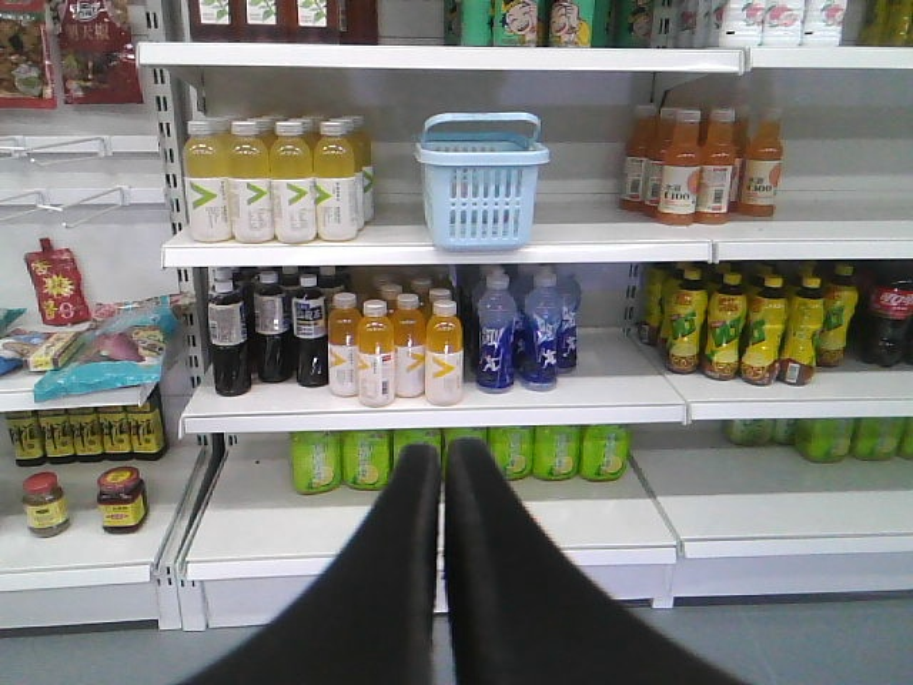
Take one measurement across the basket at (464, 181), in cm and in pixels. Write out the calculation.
Actual size ~ 15.6 cm
Endpoints: (422, 181), (535, 181)
Apparent size = 535 - 422 = 113 px
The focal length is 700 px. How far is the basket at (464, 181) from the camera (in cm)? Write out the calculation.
Depth = focal length * actual size / apparent size = 700 * 15.6 / 113 = 96.6 cm
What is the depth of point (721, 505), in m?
1.334
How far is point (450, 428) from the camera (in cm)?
124.9
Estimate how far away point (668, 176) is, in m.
1.152
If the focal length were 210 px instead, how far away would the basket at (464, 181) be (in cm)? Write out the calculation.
Depth = focal length * actual size / apparent size = 210 * 15.6 / 113 = 29.0 cm
